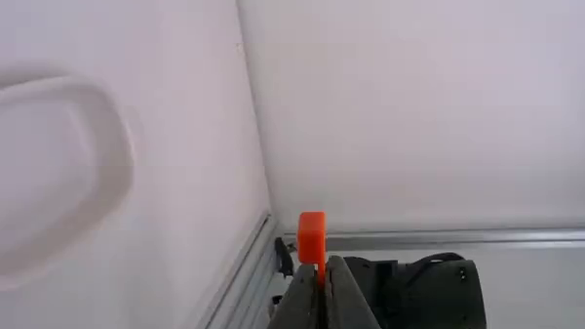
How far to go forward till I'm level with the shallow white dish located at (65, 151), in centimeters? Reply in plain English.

That'd be 26.1 centimeters.

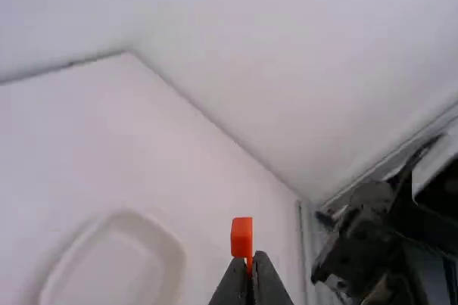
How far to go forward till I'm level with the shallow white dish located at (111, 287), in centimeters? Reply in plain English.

That'd be 19.0 centimeters.

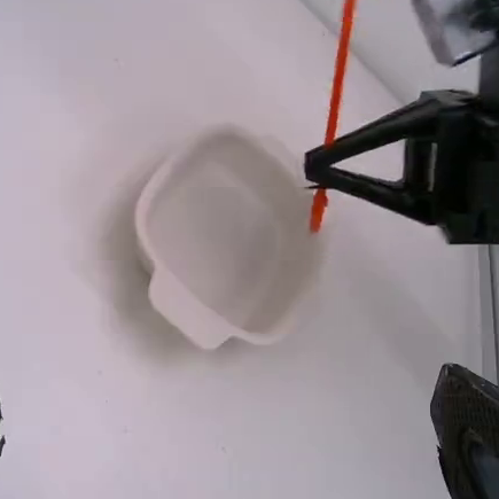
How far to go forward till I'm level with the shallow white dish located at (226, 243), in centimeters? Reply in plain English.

That'd be 26.3 centimeters.

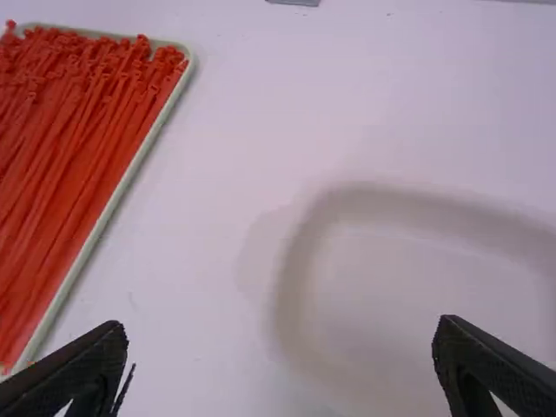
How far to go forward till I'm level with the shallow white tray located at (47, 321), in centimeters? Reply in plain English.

That'd be 12.5 centimeters.

